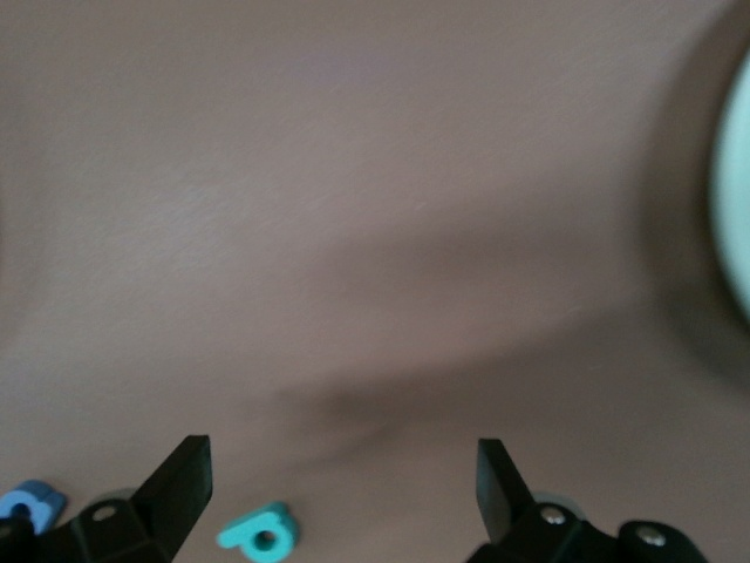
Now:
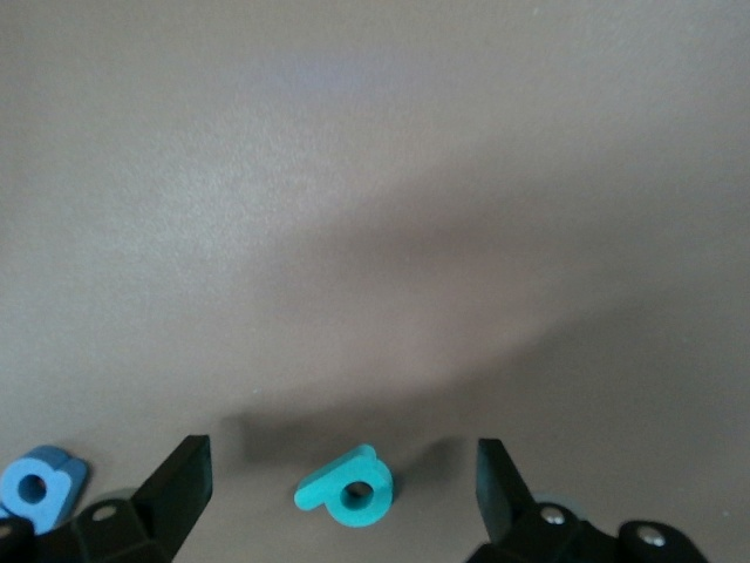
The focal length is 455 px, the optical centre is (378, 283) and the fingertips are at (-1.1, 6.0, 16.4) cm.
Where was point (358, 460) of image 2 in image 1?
[267, 515]
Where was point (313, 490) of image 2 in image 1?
[232, 534]
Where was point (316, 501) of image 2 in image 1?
[234, 542]
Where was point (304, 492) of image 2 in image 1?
[225, 534]
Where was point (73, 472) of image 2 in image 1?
[53, 503]
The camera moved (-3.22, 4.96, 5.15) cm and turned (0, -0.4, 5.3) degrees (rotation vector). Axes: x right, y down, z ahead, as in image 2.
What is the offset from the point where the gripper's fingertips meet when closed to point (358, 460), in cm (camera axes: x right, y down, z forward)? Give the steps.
Match in image 1: (267, 515)
Lens distortion: small
Without the rotation = (267, 515) rotated by (0, 0.4, -5.3) degrees = (292, 524)
Shift in x = 292 − 358 = -66 px
Pixels from centre = 292 − 378 = -86 px
Depth = (focal length × move right − pixels from centre × move ahead) ÷ shift = (455 × (-3.22) − (-86) × 5.15) ÷ (-66) = (-1465.1 − (-442.9)) ÷ (-66) = -1022.2 ÷ (-66) = 15.5 cm
Right of the camera = (x − centre x) × depth ÷ focal length = (358 − 378) × 15.5 ÷ 455 = -0.7 cm
Down from the camera = (y − centre y) × depth ÷ focal length = (460 − 283) × 15.5 ÷ 455 = 6.0 cm
From the fingertips = (right, down, depth) − fingertips = (-0.7, 6.0, 15.5) − (-1.1, 6.0, 16.4) = (0.4, 0.0, -0.9) cm
Between the fingers? yes
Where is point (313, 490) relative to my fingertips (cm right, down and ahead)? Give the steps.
Match in image 1: (232, 534)
Lens distortion: small
Without the rotation = (232, 534) rotated by (0, 0.4, -5.3) degrees = (259, 546)
Shift in y = 546 − 490 = 56 px
Pixels from centre = 546 − 283 = 263 px
Depth = (focal length × move down − pixels from centre × move ahead) ÷ shift = (455 × 4.96 − 263 × 5.15) ÷ 56 = (2256.8 − 1354.45) ÷ 56 = 902.35 ÷ 56 = 16.1 cm
Right of the camera = (x − centre x) × depth ÷ focal length = (313 − 378) × 16.1 ÷ 455 = -2.3 cm
Down from the camera = (y − centre y) × depth ÷ focal length = (490 − 283) × 16.1 ÷ 455 = 7.3 cm
From the fingertips = (right, down, depth) − fingertips = (-2.3, 7.3, 16.1) − (-1.1, 6.0, 16.4) = (-1.2, 1.3, -0.3) cm
Between the fingers? maybe
